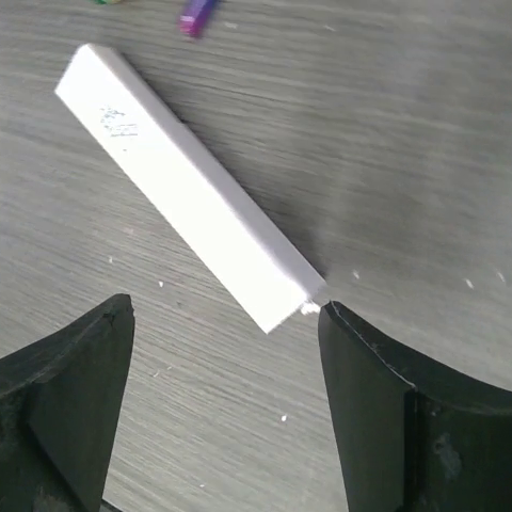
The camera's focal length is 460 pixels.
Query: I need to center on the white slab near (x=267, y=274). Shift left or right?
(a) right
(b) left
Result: (a) right
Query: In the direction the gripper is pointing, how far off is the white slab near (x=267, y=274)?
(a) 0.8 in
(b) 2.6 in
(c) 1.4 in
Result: (c) 1.4 in
